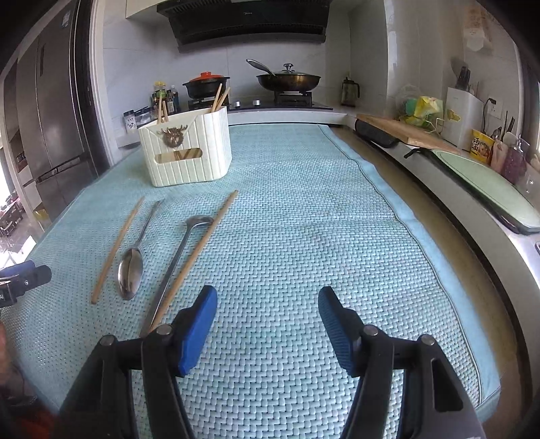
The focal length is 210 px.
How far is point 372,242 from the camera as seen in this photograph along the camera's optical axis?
222mm

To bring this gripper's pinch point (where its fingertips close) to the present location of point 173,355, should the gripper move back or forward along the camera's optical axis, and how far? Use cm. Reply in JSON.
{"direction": "back", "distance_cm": 6.7}

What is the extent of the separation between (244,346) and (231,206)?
19.5 cm

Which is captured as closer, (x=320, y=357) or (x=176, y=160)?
(x=320, y=357)

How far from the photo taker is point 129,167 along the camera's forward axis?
0.494m

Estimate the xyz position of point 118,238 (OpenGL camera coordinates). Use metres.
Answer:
(-0.218, -0.007, -0.249)

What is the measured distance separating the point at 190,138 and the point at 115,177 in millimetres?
327

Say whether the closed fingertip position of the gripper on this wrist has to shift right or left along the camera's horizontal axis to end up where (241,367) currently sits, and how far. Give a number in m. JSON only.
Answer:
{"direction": "left", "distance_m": 0.020}

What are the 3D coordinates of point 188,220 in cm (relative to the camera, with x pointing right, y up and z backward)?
(-10.3, 1.8, -26.1)

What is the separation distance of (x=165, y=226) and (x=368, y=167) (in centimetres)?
39.4

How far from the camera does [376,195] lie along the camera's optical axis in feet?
1.003

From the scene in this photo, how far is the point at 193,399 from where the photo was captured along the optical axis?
0.346ft

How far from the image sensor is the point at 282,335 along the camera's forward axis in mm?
149

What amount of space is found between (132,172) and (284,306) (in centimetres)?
52.4

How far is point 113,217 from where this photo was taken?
295mm

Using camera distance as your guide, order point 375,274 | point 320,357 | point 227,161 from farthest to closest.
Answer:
1. point 227,161
2. point 375,274
3. point 320,357

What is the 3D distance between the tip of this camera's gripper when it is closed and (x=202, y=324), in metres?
0.052

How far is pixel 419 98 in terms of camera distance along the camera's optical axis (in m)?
0.499

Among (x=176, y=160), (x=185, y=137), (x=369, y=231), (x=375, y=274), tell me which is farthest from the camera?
(x=176, y=160)

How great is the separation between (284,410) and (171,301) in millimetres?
137

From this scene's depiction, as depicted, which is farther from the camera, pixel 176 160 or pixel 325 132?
pixel 325 132

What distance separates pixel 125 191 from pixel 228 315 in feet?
1.240

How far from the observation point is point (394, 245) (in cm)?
21.6

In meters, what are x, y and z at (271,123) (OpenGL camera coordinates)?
(0.019, 0.422, -0.718)

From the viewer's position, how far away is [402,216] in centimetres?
26.1

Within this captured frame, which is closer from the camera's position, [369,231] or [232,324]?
[232,324]

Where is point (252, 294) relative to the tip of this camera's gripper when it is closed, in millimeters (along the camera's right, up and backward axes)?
(-14, -19, -52)
